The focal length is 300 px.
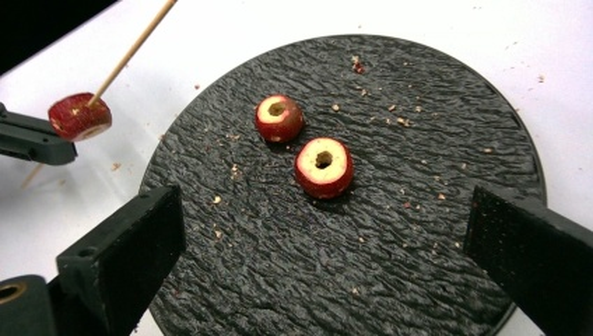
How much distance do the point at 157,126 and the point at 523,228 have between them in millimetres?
249

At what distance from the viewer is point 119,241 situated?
0.062 m

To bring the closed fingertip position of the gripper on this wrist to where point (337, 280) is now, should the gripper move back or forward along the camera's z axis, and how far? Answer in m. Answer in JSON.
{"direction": "forward", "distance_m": 0.027}

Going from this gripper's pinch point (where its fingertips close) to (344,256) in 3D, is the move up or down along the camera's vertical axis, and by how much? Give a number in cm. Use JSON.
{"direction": "down", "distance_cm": 3.4}

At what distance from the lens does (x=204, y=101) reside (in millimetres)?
215

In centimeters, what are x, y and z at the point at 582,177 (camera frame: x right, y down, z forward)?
(13.8, 0.4, 14.5)

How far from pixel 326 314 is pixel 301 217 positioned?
50mm

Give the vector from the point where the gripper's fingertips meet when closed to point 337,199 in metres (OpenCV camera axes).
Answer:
(0.014, 0.008, 0.050)

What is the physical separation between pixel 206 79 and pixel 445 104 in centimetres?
19.2

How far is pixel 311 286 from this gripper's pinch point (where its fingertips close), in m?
0.055

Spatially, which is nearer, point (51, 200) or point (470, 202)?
point (470, 202)

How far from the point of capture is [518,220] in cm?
7.1

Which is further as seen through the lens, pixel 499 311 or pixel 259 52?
pixel 259 52

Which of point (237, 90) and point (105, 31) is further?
point (105, 31)

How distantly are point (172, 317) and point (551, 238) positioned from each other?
0.479 ft

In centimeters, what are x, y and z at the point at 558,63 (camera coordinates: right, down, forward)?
(15.7, -6.2, 18.0)

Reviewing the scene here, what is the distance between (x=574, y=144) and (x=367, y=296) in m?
0.132

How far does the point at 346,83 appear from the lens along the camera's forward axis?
0.198 meters

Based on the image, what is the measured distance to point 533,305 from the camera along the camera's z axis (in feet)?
0.226

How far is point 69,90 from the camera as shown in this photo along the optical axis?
317mm

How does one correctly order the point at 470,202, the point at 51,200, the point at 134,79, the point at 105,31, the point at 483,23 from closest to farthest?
the point at 470,202 < the point at 483,23 < the point at 51,200 < the point at 134,79 < the point at 105,31

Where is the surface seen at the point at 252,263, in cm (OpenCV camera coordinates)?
(-2.2, 4.9, 15.5)

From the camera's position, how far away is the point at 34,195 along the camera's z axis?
0.245m

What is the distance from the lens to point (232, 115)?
21.1 cm

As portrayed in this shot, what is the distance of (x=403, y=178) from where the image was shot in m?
0.157

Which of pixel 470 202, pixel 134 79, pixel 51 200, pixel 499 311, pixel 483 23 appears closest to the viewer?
pixel 499 311

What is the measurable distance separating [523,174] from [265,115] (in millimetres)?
134
